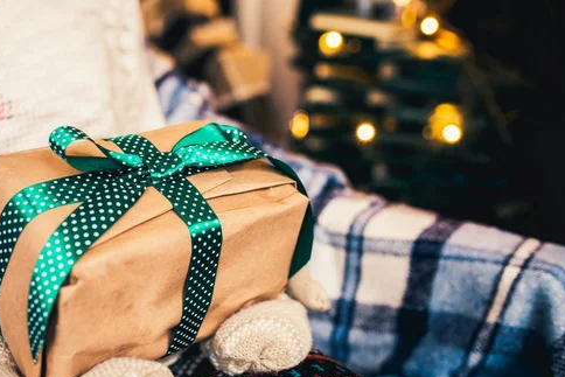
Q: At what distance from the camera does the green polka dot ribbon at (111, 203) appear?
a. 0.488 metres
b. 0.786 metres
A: a.
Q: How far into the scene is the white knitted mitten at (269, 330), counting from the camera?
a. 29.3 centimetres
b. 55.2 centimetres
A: b.
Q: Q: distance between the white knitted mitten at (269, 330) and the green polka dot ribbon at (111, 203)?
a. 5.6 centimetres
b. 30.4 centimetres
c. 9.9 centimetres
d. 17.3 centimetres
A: d.
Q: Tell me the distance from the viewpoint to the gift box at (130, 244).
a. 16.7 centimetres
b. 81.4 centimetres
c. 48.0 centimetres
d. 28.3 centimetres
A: c.
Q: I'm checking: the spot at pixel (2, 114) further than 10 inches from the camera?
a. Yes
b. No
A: a.
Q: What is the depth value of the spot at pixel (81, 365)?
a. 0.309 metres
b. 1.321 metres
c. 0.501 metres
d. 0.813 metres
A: c.
